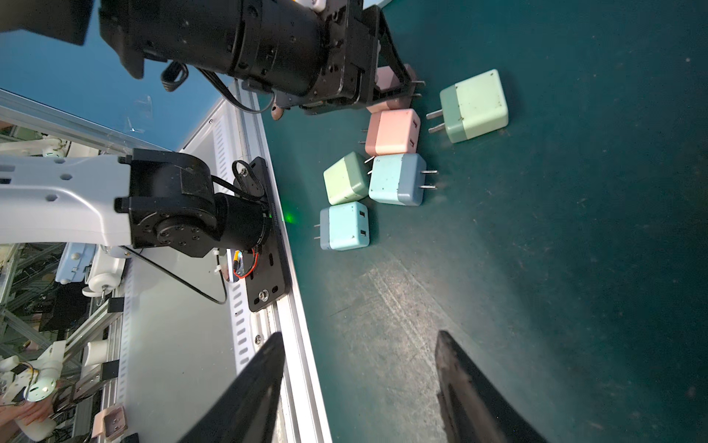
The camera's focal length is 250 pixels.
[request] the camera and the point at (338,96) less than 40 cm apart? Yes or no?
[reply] Yes
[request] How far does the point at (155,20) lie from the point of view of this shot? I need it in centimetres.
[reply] 13.0
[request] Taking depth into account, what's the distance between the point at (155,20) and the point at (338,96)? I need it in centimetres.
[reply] 10.6
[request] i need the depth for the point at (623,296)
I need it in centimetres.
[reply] 15.2
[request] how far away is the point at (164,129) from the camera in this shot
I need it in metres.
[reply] 0.520
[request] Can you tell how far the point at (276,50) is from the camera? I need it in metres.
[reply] 0.159
